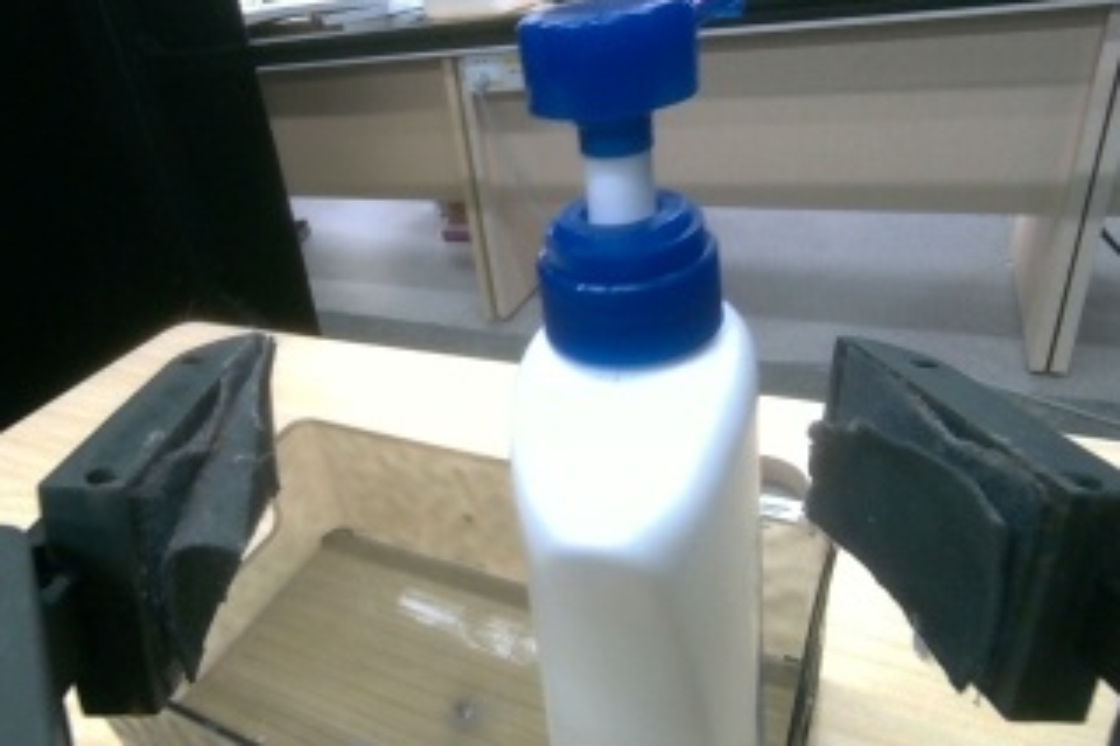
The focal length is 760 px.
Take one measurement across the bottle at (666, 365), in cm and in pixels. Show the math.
Real size: about 4.6 cm
Endpoints: (524, 369), (755, 364)
Size in the image = sqrt((755 - 524)^2 + (369 - 364)^2) = 231 px
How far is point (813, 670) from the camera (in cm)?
25.4
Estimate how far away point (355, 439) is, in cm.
38.8
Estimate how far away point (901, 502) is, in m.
0.084
